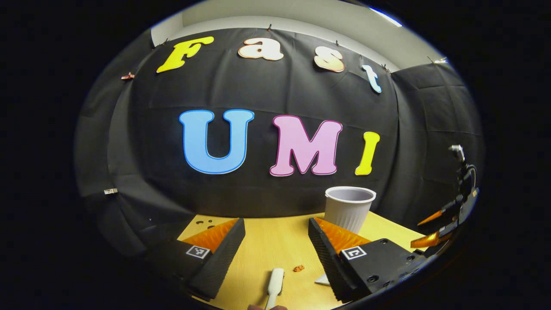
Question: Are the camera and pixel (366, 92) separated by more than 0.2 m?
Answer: Yes.

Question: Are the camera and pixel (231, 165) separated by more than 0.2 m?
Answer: Yes.

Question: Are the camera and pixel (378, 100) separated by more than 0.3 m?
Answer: Yes.

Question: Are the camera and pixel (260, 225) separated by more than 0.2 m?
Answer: Yes.

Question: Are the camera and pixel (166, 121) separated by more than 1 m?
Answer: No.

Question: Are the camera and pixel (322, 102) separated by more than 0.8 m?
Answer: No.

